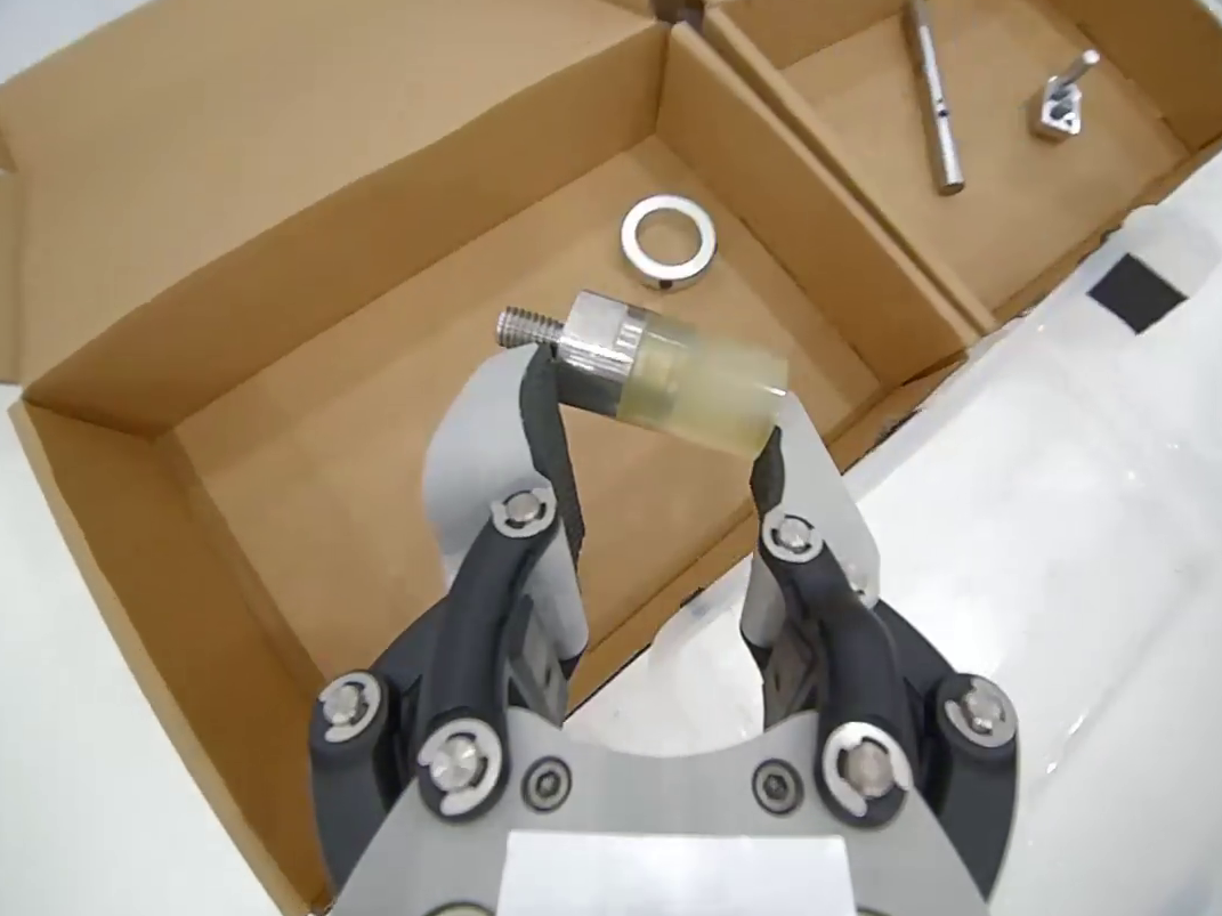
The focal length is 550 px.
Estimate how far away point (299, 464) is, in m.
0.243
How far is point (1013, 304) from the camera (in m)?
0.297
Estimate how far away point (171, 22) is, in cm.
28.8
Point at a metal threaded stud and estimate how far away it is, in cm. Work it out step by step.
Position in the image: (644, 364)
Endpoints: (498, 320), (776, 413)
Size in the image = √((776 − 498)² + (413 − 320)²) = 293 px
Real size ≈ 6.8 cm
Distance from the camera = focal length × real size ÷ size in the image = 550 × 6.8 ÷ 293 = 12.8 cm
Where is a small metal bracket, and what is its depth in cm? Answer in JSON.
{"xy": [1057, 110], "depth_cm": 33.9}
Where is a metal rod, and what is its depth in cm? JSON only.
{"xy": [932, 95], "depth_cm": 33.5}
